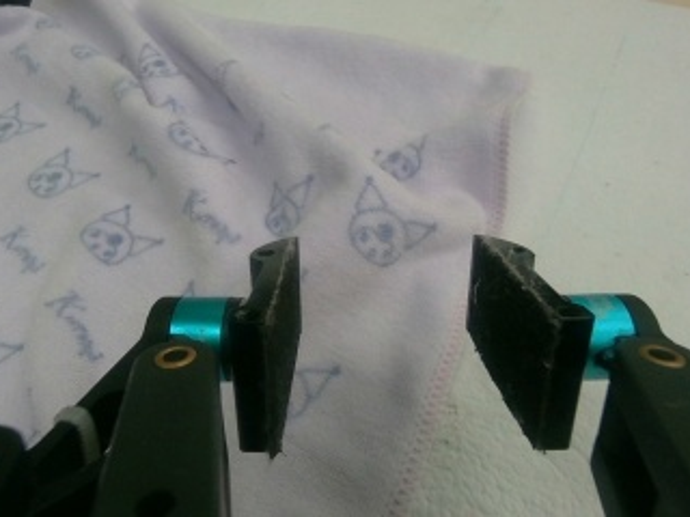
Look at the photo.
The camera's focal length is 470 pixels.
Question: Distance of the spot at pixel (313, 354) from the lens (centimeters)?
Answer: 14.8

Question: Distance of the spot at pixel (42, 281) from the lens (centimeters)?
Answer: 16.3

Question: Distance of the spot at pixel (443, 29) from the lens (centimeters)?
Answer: 26.6

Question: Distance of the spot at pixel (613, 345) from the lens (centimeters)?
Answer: 7.3

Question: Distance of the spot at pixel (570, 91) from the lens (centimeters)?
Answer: 22.7

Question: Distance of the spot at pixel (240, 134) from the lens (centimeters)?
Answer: 19.5

